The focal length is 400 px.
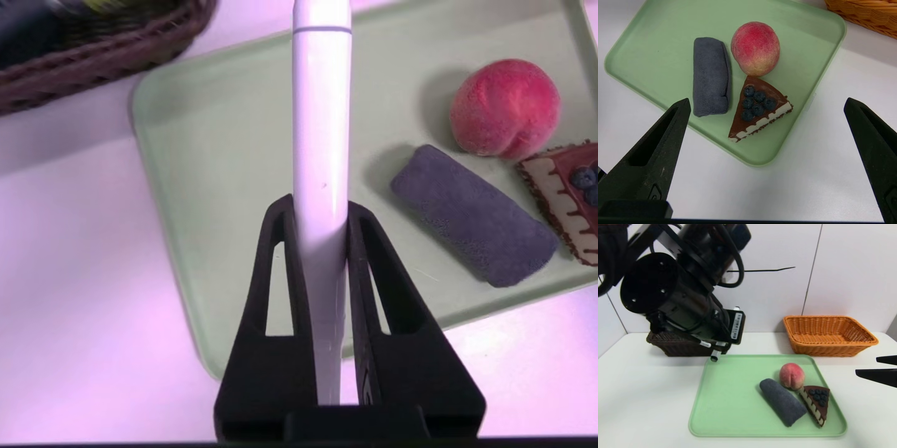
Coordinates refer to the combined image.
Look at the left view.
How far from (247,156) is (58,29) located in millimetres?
163

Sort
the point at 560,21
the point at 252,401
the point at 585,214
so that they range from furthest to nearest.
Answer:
the point at 560,21
the point at 585,214
the point at 252,401

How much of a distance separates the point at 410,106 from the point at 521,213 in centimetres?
12.2

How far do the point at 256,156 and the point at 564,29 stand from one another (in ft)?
0.929

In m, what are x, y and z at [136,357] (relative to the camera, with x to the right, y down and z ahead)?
(-0.133, 0.110, 0.323)

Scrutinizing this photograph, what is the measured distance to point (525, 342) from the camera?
33.3 cm

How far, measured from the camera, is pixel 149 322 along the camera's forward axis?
1.065ft

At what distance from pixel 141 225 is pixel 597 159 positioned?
1.151ft

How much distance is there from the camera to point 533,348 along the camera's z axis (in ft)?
1.092

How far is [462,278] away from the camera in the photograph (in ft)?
1.091

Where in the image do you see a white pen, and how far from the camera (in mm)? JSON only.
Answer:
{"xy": [321, 124], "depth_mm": 108}

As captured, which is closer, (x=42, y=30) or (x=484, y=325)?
(x=42, y=30)

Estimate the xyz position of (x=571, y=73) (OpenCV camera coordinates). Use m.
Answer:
(0.230, -0.128, 0.343)

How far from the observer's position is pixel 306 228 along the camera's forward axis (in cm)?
11.5

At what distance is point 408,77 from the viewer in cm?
33.9

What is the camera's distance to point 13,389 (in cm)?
31.9

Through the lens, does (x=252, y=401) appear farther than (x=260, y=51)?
No

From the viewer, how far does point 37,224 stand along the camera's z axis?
12.81 inches
